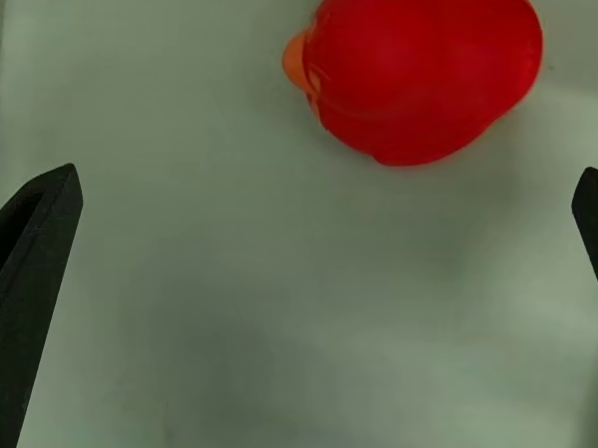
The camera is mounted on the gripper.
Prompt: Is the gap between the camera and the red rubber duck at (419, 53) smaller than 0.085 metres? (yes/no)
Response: no

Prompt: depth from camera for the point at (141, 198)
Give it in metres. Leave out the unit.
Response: 0.165

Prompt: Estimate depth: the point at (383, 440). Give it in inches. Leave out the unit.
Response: 6.6

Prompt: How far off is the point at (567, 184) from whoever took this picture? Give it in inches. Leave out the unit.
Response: 6.2

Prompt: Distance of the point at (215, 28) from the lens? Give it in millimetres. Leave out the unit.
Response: 159

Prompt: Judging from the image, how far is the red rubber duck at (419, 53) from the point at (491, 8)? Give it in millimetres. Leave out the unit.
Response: 19

